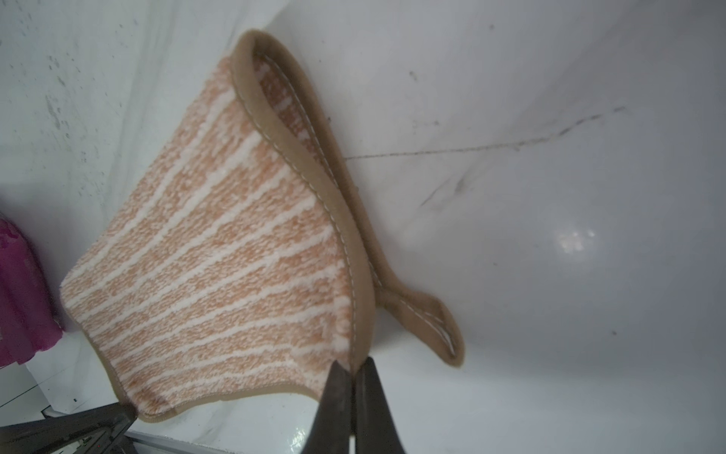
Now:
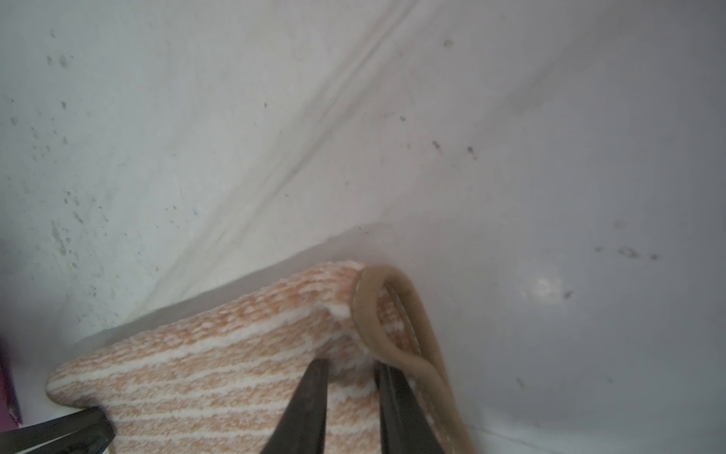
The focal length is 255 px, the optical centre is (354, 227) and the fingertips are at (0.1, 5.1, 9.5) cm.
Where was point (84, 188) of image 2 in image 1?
[59, 45]
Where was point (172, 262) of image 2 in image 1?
[129, 90]
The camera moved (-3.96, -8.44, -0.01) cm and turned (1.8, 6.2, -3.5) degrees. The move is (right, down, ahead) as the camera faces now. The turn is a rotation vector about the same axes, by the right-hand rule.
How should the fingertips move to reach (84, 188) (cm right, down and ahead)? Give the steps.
In image 1: (59, 45)
Lens distortion: small
With the camera's turn undone = (59, 45) rotated by (-1.8, -6.2, 3.5) degrees = (8, 11)
Parallax in y = 11 − 188 = -177 px
Pixels from centre = 11 − 227 = -216 px
Depth = (focal length × move down − pixels from centre × move ahead) ÷ parallax = (255 × (-8.44) − (-216) × (-0.01)) ÷ (-177) = (-2152.2 − 2.16) ÷ (-177) = -2154.36 ÷ (-177) = 12.2 cm
Right of the camera ≈ -13.0 cm
Down from the camera ≈ -1.7 cm
From the fingertips = (right, down, depth) − fingertips = (-13.0, -1.7, 12.2) − (0.1, 5.1, 9.5) = (-13.1, -6.8, 2.7) cm
Is that point where the fingertips would close? no
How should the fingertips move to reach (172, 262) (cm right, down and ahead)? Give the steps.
In image 1: (129, 90)
Lens distortion: small
With the camera's turn undone = (129, 90) rotated by (-1.8, -6.2, 3.5) degrees = (89, 71)
Parallax in y = 71 − 262 = -191 px
Pixels from centre = 71 − 227 = -156 px
Depth = (focal length × move down − pixels from centre × move ahead) ÷ parallax = (255 × (-8.44) − (-156) × (-0.01)) ÷ (-191) = (-2152.2 − 1.56) ÷ (-191) = -2153.76 ÷ (-191) = 11.3 cm
Right of the camera = (x − centre x) × depth ÷ focal length = (172 − 354) × 11.3 ÷ 255 = -8.1 cm
Down from the camera = (y − centre y) × depth ÷ focal length = (262 − 227) × 11.3 ÷ 255 = 1.6 cm
From the fingertips = (right, down, depth) − fingertips = (-8.1, 1.6, 11.3) − (0.1, 5.1, 9.5) = (-8.2, -3.5, 1.8) cm
Is that point where the fingertips would close? no
